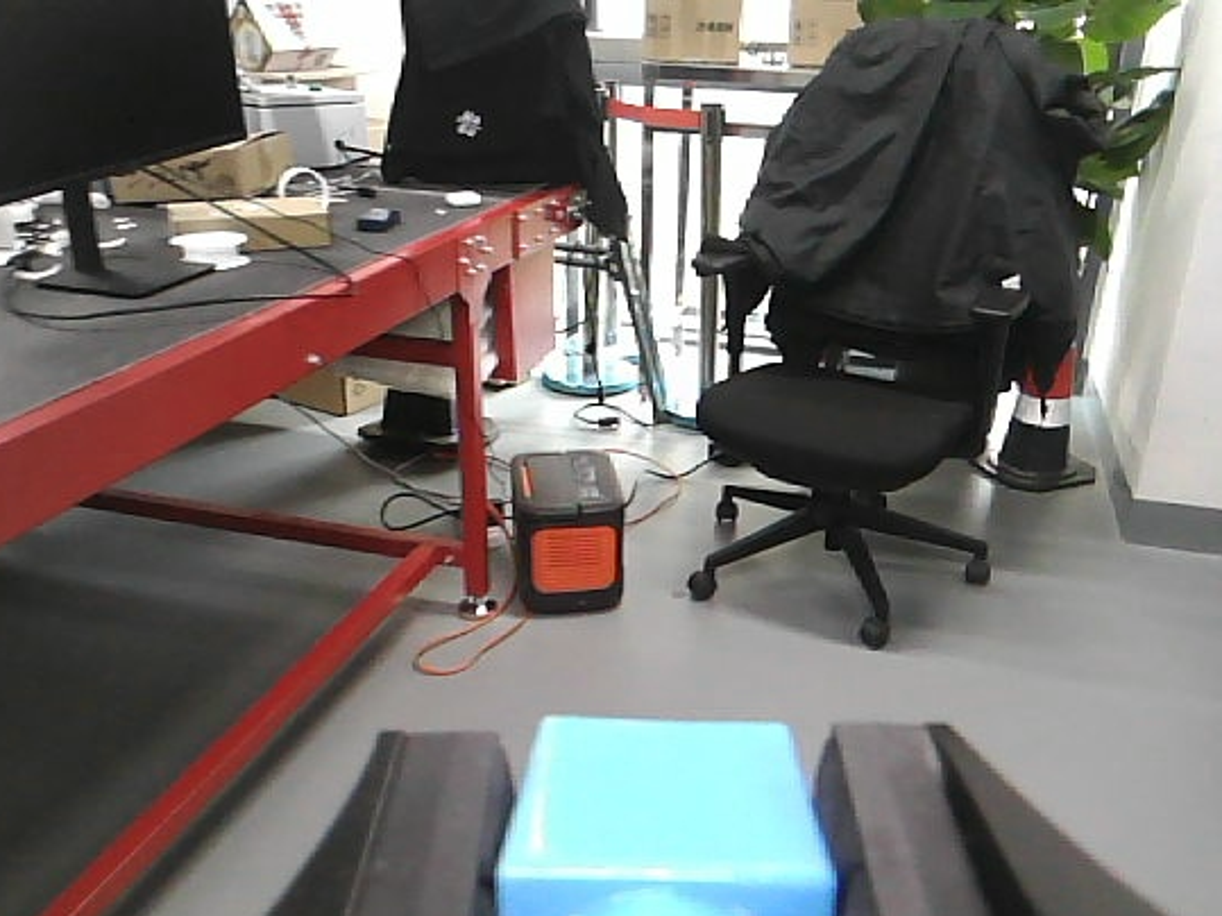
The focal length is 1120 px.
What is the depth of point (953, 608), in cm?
233.2
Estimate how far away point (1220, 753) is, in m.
1.911
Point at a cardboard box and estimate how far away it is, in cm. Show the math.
Position in the image: (243, 168)
Edge pixels: (128, 202), (291, 153)
Span in pixels = sqrt((291 - 128)**2 + (202 - 153)**2) = 170 px
Actual span ~ 30.7 cm
Depth = focal length * actual span / span in pixels = 1120 * 30.7 / 170 = 202.3 cm
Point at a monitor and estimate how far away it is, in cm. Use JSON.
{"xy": [62, 91], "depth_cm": 138.6}
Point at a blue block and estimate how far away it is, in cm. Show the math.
Position in the image: (667, 878)
Edge pixels: (496, 883), (835, 908)
Span in pixels = sqrt((835 - 496)**2 + (908 - 883)**2) = 340 px
Actual span ~ 2.7 cm
Depth = focal length * actual span / span in pixels = 1120 * 2.7 / 340 = 8.9 cm
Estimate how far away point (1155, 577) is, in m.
2.464
